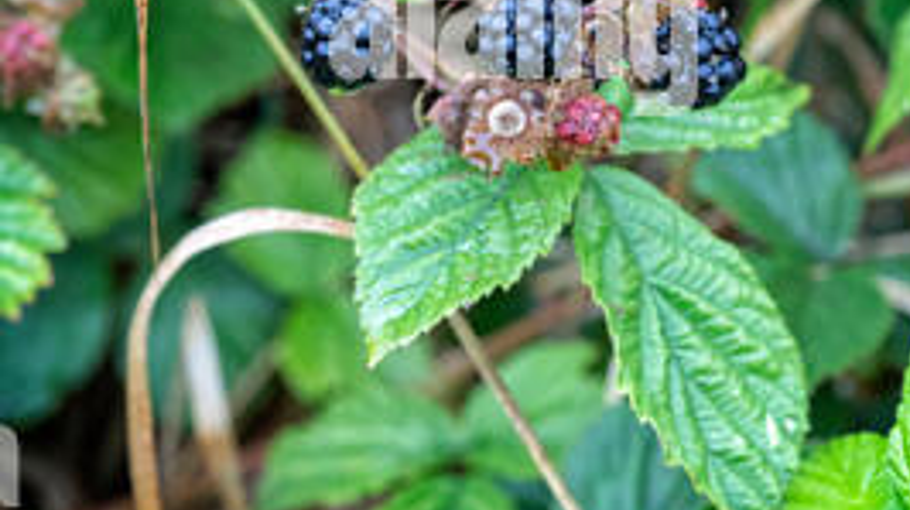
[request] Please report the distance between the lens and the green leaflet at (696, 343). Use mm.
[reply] 339 millimeters
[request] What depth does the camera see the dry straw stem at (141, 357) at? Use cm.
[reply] 38.2 centimeters
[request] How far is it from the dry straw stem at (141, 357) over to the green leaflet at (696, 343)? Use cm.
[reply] 10.6 centimeters
